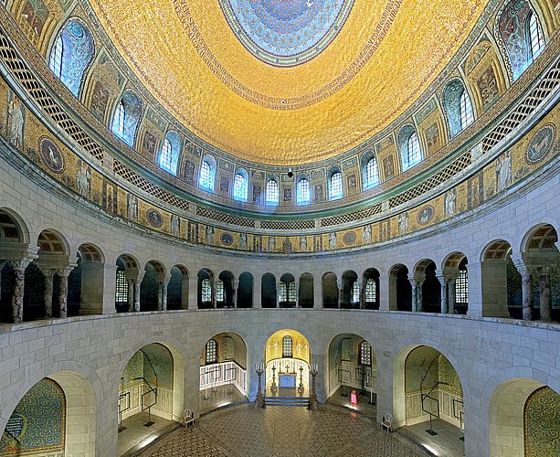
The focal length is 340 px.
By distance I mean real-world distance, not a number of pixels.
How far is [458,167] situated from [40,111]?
1199 cm

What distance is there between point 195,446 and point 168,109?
13.2m

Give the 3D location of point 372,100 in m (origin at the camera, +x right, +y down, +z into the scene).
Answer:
(4.14, -5.72, 15.09)

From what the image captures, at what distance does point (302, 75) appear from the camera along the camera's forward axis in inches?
640

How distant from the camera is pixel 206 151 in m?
16.8

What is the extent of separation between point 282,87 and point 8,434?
16.5 m

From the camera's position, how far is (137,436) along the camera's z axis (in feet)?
42.0

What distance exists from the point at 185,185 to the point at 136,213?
365 cm

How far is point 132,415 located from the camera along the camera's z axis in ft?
48.6

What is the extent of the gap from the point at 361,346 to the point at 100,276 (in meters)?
14.6

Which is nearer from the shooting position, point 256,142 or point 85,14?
point 85,14

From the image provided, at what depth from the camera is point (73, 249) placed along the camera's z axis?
8852 millimetres

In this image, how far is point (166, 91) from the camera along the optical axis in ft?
44.3

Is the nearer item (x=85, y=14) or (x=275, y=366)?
(x=85, y=14)

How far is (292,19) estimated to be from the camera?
1530 cm

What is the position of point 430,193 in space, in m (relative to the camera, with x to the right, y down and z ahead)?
(5.65, -1.32, 12.62)

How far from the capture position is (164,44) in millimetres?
12281

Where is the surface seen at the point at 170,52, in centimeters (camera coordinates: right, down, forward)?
(-412, -662, 1266)

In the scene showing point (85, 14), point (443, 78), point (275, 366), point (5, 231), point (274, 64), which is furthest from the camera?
point (275, 366)

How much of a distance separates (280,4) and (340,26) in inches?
117

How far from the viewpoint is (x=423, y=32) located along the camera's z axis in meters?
11.6

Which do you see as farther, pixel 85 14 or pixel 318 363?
pixel 318 363

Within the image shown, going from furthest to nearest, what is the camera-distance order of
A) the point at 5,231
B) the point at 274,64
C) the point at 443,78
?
the point at 274,64 → the point at 443,78 → the point at 5,231
